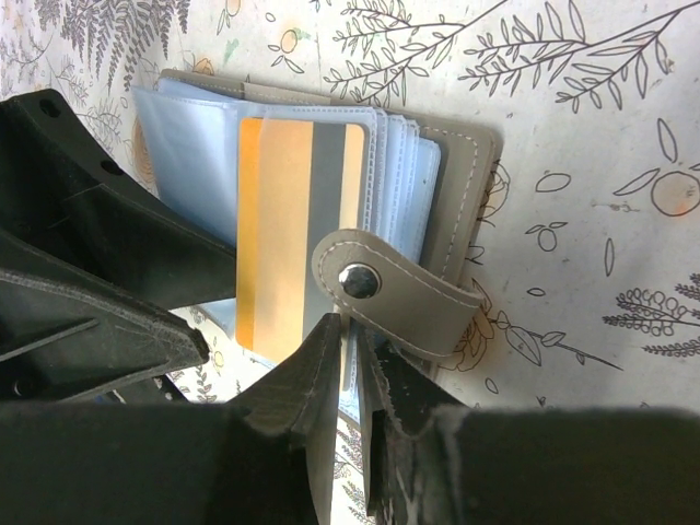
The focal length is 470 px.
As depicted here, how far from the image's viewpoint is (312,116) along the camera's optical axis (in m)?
0.144

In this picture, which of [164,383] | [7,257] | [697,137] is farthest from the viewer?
[164,383]

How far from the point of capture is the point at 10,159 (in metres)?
0.182

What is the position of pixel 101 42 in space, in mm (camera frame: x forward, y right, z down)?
(269, -142, -126)

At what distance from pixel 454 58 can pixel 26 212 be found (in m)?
0.167

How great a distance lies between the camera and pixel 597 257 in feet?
0.360

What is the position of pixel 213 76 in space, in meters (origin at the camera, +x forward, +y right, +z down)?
(0.201, -0.058, -0.079)

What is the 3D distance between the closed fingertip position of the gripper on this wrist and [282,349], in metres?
0.033

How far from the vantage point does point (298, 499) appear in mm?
63

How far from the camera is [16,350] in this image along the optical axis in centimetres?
15.2

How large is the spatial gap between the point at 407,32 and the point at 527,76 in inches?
1.58

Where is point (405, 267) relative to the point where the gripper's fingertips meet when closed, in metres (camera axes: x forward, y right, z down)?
(-0.021, 0.015, -0.019)

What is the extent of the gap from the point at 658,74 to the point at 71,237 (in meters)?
0.208

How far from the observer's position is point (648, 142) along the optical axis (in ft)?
0.331

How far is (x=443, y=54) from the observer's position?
0.131m

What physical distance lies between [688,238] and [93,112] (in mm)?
307

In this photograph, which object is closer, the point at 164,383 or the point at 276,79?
the point at 276,79

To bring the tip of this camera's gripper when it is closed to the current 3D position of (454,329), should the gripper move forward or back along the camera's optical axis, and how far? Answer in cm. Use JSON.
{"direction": "back", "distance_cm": 2.3}

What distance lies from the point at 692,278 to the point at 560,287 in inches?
1.06

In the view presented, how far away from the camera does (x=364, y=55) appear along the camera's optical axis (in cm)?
14.8

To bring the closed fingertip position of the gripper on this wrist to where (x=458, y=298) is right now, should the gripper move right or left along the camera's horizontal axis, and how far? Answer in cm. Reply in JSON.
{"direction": "right", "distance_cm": 2.9}

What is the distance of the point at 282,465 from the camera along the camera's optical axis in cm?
5.0

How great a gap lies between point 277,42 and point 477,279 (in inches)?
4.50

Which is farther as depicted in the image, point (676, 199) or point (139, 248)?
point (139, 248)

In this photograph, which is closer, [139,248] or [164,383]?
[139,248]

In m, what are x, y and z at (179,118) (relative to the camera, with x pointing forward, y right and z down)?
(0.185, -0.066, -0.056)

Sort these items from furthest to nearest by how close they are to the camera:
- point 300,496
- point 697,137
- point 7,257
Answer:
point 7,257 → point 697,137 → point 300,496
